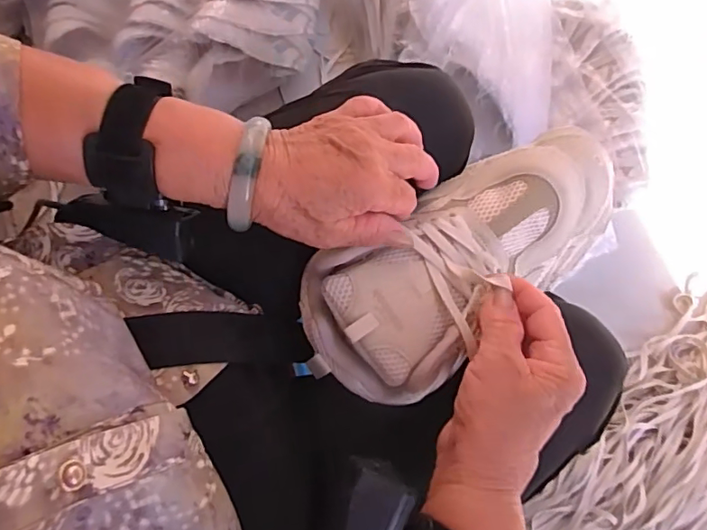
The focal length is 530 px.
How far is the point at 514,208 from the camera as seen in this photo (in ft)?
1.175

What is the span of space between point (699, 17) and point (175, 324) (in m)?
1.030

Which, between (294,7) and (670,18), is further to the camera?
(670,18)

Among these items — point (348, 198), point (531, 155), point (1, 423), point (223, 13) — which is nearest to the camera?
point (1, 423)

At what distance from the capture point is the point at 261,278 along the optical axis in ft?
1.320

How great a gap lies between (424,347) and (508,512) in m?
0.105

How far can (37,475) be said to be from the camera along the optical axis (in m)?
0.175

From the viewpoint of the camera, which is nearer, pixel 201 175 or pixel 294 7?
pixel 201 175

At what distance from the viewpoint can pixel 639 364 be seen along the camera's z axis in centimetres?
79.7

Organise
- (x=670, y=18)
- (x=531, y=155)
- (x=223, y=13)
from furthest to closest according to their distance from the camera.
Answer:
(x=670, y=18), (x=223, y=13), (x=531, y=155)

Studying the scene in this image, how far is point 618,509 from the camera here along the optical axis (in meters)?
0.717

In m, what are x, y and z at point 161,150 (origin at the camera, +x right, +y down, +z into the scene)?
(-0.099, -0.060, 0.265)

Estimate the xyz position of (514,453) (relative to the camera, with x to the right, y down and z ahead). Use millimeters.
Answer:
(78, 92, 269)

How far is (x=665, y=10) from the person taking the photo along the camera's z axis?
3.021ft

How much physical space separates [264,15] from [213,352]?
1.861 ft

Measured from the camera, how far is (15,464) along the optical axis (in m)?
0.170

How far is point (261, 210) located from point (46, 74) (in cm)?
13.0

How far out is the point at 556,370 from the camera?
289 mm

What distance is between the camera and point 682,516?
71.8 cm

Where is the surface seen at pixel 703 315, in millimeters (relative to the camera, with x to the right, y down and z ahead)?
(516, 73, 812)

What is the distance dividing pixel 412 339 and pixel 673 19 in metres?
0.905

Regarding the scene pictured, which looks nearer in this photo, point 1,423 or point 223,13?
point 1,423

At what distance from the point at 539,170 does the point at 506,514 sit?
8.32 inches
